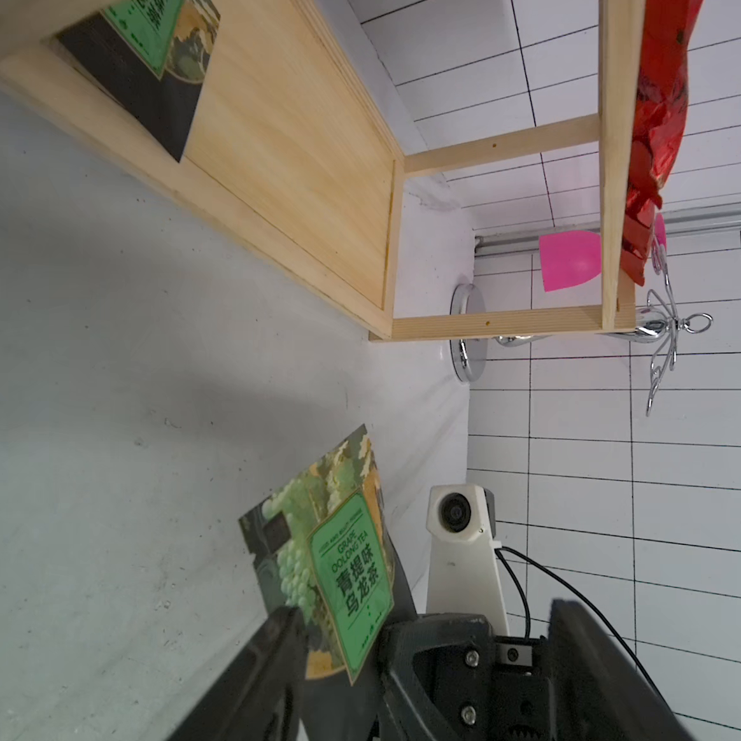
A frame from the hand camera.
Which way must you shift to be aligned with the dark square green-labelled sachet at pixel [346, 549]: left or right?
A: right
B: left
B: left
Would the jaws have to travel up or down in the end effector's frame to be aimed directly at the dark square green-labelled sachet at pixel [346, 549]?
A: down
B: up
A: down
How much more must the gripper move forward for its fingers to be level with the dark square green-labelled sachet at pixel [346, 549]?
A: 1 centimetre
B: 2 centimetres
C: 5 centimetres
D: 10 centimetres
C: 5 centimetres
